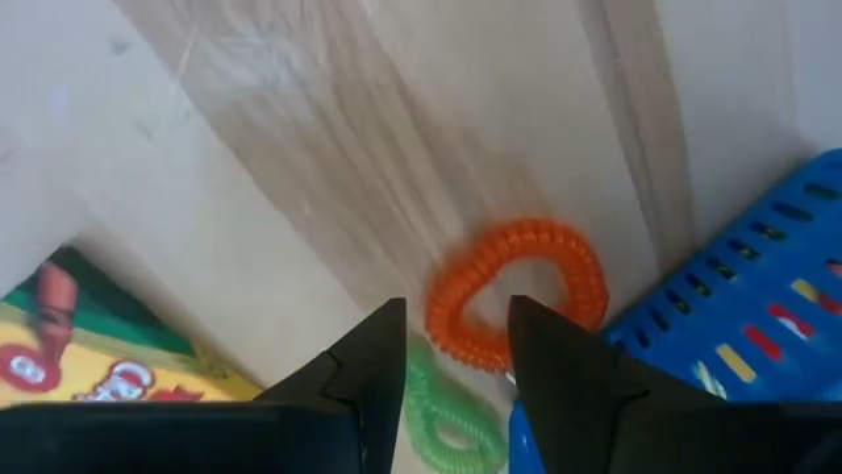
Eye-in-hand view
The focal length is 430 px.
If you had to point to where the blue bin at (737, 331) isn't, would you point left or right of centre? left
To tow the crayon box at (92, 348) further from the centre of the photo, which side of it should the rope be tied to, right or left? left
